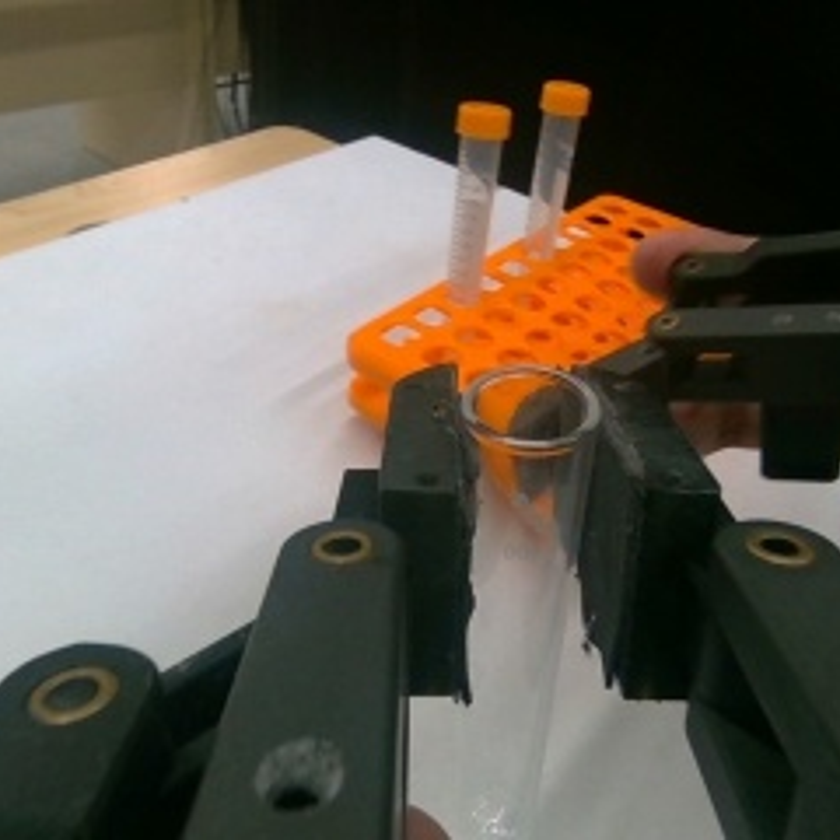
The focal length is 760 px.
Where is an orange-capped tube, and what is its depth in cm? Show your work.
Location: (481, 113)
Opposite edges: (473, 303), (484, 104)
Size in pixels = √((484 - 473)² + (303 - 104)²) = 199 px
Physical size ≈ 8.4 cm
Distance from the camera = focal length × physical size / size in pixels = 760 × 8.4 / 199 = 32.1 cm
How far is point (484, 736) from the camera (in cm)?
11.4
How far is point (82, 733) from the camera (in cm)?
5.5
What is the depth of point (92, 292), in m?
0.402
